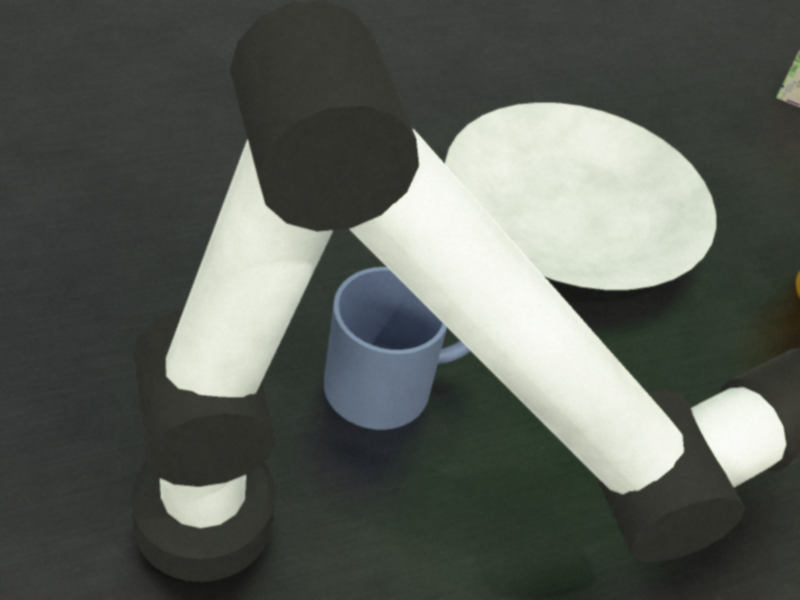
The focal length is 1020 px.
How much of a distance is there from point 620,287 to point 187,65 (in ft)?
1.42

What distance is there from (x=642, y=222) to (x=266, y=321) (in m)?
0.47

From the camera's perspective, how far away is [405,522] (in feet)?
2.07

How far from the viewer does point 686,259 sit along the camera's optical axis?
2.609 feet

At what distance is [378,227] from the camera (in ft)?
1.35

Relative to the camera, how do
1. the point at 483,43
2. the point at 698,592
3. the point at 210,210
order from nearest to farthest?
1. the point at 698,592
2. the point at 210,210
3. the point at 483,43

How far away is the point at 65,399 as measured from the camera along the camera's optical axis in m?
0.66

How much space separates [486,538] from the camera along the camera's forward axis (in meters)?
0.63

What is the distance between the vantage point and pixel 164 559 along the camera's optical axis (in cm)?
57.1

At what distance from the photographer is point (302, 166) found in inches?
14.90

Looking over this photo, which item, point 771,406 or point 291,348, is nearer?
point 771,406

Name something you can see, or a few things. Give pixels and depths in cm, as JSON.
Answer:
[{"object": "plate", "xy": [586, 194], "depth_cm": 85.9}]

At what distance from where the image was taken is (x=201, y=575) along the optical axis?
0.58m

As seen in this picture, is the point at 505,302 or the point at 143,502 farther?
the point at 143,502

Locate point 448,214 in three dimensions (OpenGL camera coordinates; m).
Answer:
(0.020, 0.035, -0.418)

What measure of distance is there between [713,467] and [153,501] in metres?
0.30

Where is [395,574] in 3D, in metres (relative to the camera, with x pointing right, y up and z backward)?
(-0.003, -0.162, -0.607)

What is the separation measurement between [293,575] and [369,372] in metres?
0.13
